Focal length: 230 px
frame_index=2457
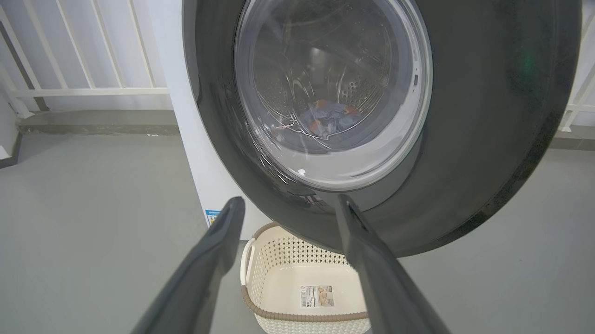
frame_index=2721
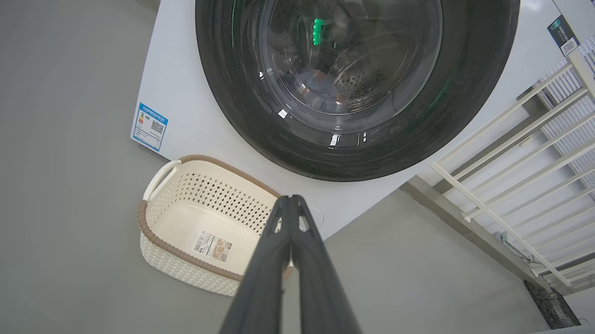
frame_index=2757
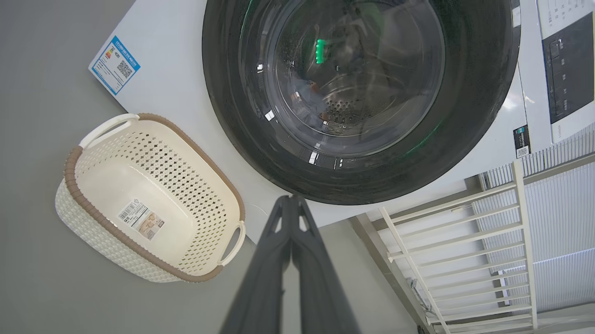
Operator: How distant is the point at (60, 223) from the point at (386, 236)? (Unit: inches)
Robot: Approx. 62 in
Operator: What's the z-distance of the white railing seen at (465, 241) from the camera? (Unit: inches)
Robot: Approx. 55 in
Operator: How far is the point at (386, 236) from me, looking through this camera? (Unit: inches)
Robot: Approx. 60 in
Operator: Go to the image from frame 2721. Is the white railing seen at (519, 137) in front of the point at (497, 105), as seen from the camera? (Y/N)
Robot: N
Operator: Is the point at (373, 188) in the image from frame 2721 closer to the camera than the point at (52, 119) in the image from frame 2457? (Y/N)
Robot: Y
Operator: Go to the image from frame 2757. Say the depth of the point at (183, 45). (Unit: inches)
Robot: Approx. 14 in
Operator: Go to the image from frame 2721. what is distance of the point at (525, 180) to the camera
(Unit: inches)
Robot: Approx. 48 in
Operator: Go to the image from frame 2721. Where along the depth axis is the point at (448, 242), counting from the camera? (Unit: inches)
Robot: Approx. 47 in
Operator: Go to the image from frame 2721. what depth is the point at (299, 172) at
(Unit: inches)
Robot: Approx. 18 in
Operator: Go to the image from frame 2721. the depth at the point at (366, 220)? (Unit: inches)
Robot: Approx. 34 in
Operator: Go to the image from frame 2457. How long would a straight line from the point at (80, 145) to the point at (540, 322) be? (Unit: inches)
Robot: Approx. 66 in
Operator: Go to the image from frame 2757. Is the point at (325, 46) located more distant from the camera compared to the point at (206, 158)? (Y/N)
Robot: N
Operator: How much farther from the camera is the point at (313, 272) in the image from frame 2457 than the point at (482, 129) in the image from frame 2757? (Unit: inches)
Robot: 9 in
